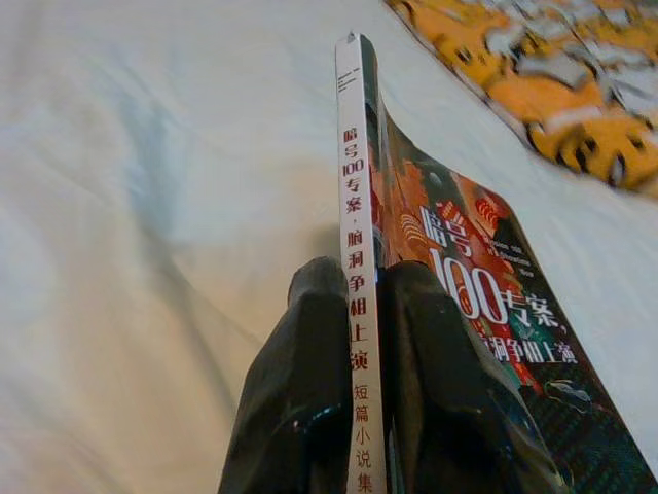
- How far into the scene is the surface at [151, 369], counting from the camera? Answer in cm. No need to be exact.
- About 15 centimetres.
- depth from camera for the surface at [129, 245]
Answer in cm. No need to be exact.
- About 19 centimetres.
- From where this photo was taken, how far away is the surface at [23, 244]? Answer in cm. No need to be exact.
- About 18 centimetres.
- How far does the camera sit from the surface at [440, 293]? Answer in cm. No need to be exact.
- About 8 centimetres.
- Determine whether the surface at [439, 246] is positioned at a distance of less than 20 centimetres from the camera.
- Yep.
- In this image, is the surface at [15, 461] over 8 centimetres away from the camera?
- Yep.
